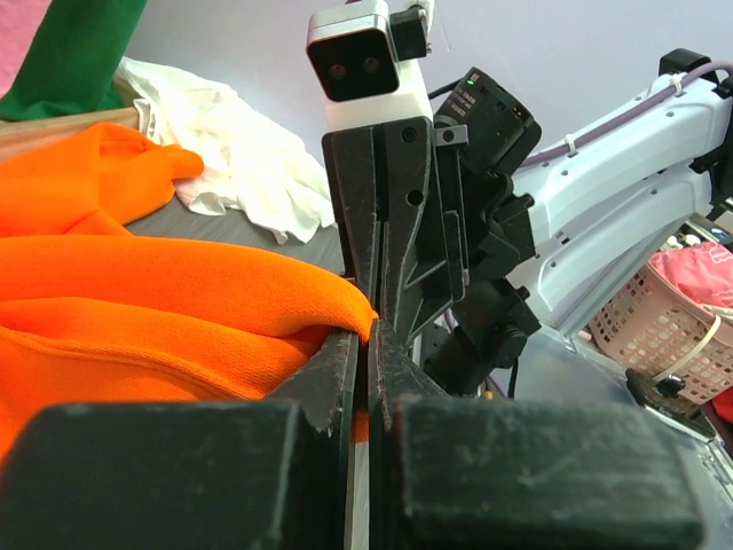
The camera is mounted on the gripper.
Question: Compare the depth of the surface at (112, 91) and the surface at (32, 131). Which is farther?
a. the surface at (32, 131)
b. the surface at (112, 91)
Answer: b

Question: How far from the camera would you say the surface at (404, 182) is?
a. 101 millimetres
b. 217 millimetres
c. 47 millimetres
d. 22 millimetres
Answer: b

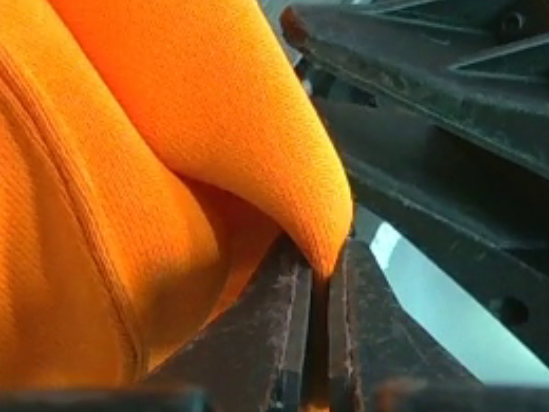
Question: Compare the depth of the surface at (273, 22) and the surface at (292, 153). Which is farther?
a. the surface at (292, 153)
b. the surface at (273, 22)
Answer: b

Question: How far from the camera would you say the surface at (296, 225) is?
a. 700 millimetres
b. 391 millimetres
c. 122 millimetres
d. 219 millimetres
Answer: c

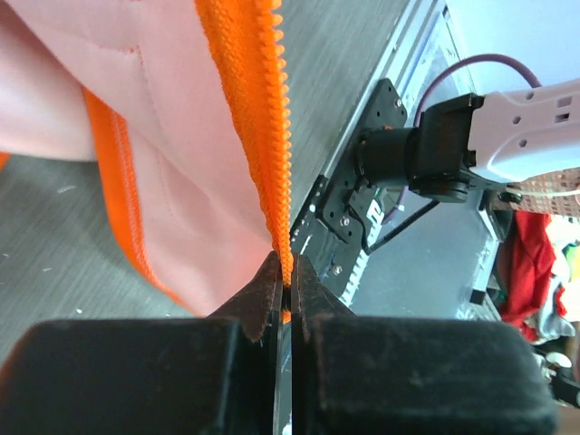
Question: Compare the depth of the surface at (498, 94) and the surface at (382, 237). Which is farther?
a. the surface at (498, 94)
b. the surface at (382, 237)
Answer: b

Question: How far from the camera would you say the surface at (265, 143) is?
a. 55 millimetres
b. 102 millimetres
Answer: b

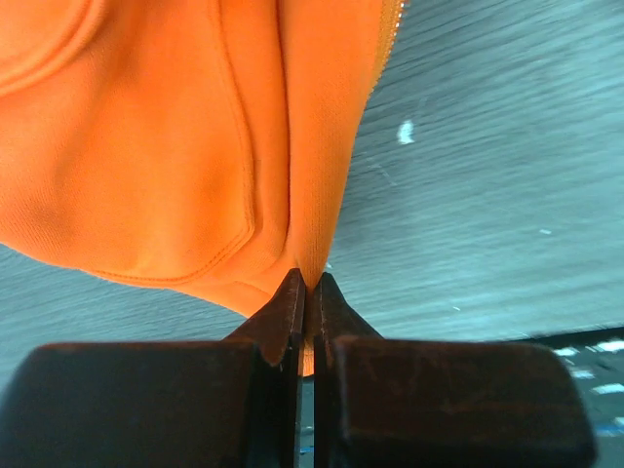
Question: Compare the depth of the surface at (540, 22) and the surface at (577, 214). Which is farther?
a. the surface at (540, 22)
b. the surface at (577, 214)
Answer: b

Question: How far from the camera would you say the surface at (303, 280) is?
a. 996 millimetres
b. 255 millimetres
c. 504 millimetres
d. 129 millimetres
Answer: d

